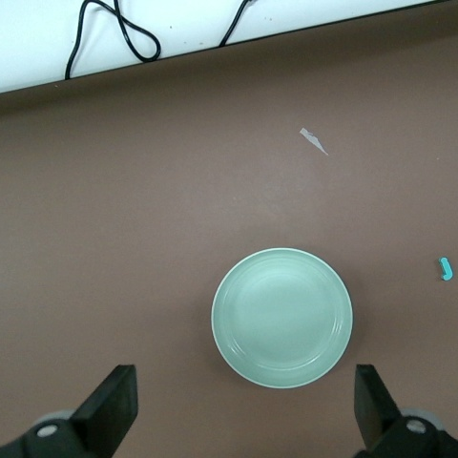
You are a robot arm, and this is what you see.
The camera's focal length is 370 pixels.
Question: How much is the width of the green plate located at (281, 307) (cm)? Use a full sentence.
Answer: Edge to edge, the green plate located at (281, 307) spans 19.8 cm.

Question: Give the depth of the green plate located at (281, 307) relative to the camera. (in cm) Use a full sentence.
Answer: From where the picture was taken, the green plate located at (281, 307) is about 54.0 cm away.

